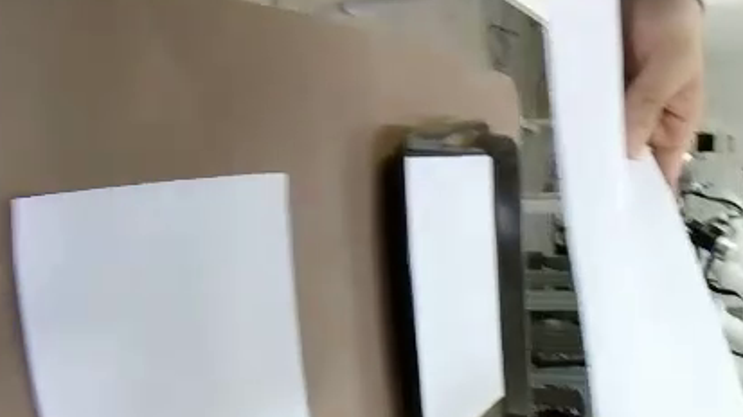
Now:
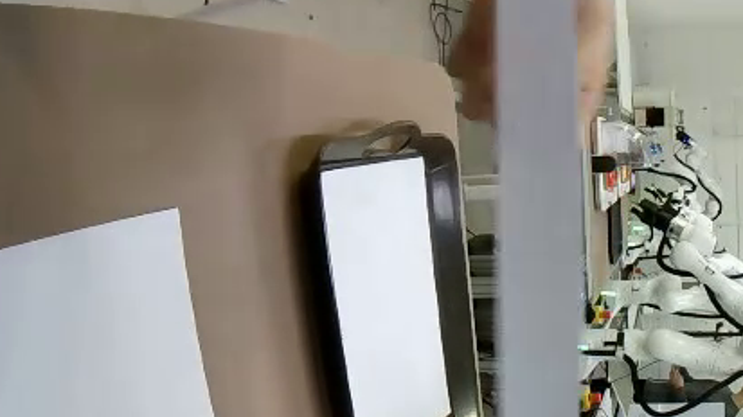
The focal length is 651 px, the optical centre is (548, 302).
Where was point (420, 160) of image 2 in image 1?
[487, 159]
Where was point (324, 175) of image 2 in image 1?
[407, 161]
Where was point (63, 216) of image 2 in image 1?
[188, 166]
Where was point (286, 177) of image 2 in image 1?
[373, 159]
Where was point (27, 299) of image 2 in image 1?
[153, 231]
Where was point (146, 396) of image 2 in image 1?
[244, 332]
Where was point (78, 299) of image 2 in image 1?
[195, 238]
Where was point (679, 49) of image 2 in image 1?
[730, 76]
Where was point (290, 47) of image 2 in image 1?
[379, 47]
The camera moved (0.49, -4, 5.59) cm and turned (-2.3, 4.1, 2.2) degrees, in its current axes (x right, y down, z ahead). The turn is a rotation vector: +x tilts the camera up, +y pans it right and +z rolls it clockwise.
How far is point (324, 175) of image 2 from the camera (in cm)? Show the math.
Same point in image 1: (407, 161)
Lens distortion: too large to triangulate
Estimated depth ≈ 48.4 cm
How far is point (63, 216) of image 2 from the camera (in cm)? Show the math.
Same point in image 1: (188, 166)
Lens distortion: too large to triangulate
Estimated depth ≈ 25.3 cm
